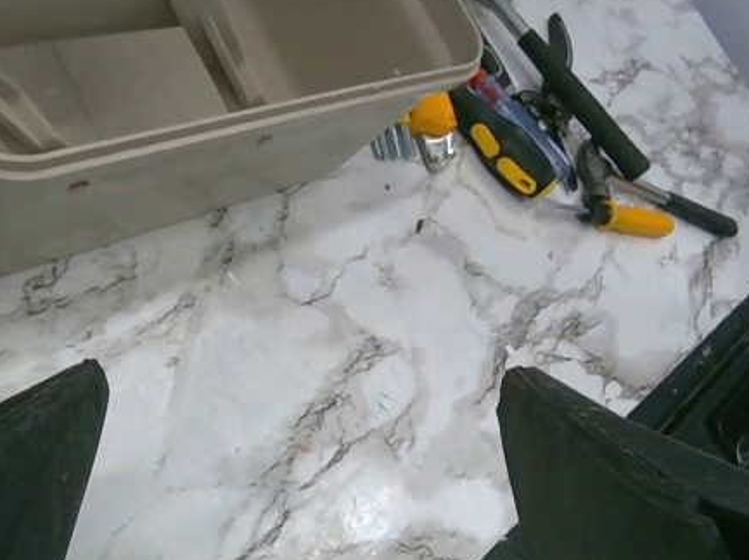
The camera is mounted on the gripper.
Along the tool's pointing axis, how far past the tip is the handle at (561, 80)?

Roughly 33.5 centimeters ahead of the tips.

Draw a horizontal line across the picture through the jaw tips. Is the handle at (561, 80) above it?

Yes.

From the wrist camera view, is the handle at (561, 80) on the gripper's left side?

No.

